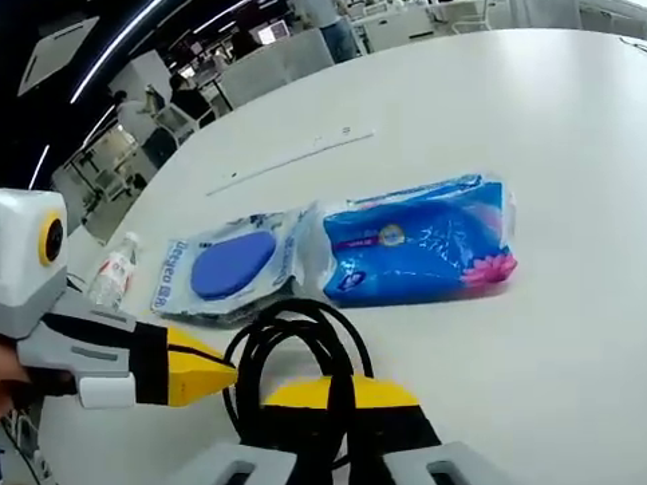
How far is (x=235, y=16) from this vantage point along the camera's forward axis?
2.34m

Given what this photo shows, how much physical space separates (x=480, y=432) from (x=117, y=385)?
18.1 centimetres

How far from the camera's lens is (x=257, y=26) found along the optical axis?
2.46 meters

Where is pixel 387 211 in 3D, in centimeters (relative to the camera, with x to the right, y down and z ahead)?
(4.6, -2.3, 19.9)

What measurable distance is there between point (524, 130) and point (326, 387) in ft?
1.04

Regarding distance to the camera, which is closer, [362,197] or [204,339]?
[204,339]

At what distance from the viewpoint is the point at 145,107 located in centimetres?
265.7

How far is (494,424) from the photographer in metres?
0.10

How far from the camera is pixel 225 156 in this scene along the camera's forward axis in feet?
1.85

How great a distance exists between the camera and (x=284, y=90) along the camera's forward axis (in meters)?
0.80

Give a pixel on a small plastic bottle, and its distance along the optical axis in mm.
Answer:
[113, 272], 352 mm

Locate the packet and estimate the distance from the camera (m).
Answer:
[227, 265], 0.267 m

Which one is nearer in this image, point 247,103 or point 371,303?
point 371,303

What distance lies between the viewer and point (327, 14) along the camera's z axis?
189.4 centimetres

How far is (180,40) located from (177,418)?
385.2cm

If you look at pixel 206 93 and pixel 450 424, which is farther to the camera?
pixel 206 93

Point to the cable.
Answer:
(288,339)

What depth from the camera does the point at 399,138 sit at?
316 mm

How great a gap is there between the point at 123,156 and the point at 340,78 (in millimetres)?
4575

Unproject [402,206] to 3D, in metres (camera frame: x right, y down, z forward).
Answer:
(0.056, -0.026, 0.196)
